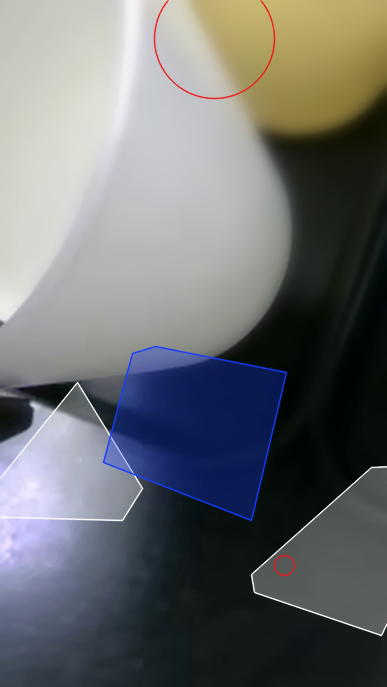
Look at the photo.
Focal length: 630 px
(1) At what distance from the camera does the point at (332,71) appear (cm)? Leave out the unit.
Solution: 15.8
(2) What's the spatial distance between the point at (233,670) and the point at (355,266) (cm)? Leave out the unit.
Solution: 11.6
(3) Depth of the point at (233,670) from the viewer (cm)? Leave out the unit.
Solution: 15.8
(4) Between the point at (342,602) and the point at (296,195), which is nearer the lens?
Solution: point at (342,602)
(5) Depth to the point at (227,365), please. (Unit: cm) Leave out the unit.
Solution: 17.9
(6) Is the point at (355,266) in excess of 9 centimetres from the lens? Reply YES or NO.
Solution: YES
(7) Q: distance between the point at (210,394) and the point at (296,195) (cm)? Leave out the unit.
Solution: 6.5
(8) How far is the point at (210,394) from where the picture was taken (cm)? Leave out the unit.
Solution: 17.8
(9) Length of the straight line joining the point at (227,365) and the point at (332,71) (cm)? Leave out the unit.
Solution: 8.1
